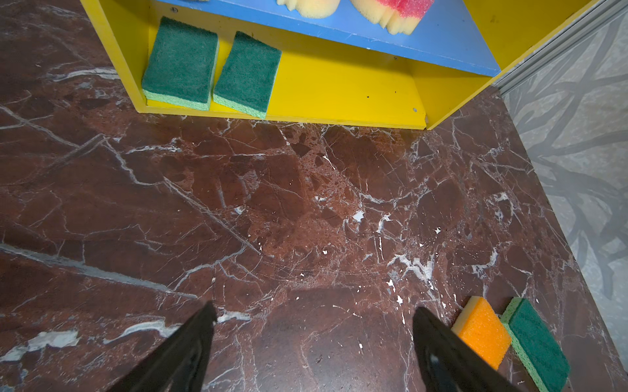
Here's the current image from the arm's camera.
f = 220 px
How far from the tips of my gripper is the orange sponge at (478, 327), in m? 0.357 metres
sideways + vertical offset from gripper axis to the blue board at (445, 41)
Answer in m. right: 0.191 metres and up: 0.130 metres
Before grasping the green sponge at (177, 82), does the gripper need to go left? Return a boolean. true
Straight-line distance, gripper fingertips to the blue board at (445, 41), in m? 0.381 metres
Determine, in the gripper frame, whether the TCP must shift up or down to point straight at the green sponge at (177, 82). up
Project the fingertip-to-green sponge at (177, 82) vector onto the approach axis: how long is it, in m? 0.240 metres
